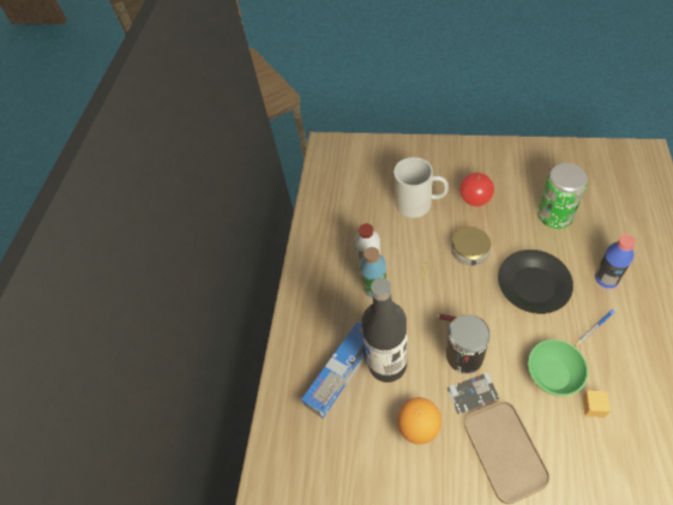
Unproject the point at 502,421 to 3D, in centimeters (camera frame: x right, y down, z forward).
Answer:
(30.0, 30.5, 101.1)

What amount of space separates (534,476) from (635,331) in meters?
0.358

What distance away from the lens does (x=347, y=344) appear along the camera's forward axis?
108.9cm

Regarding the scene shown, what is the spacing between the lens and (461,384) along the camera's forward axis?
1.059 m

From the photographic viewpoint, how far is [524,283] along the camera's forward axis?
3.786 ft

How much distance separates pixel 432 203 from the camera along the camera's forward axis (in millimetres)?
1300

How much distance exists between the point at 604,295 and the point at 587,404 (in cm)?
25.0

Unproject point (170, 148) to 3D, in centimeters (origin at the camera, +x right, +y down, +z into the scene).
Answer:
(-26.4, -16.9, 92.3)

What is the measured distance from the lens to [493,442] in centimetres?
99.5

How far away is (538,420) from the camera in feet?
3.305

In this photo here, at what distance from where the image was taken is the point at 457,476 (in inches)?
38.38

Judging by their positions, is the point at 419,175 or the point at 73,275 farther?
the point at 419,175

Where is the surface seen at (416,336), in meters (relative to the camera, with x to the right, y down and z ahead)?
(0.162, 0.167, 1.123)

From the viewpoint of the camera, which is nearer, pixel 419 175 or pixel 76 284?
pixel 76 284

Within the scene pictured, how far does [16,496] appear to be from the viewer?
62.6 centimetres

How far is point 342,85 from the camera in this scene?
2.783m

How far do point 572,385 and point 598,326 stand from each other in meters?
0.141

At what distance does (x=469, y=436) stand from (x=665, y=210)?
699 mm

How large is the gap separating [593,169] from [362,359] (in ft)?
2.388

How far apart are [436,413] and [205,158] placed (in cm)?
62.0
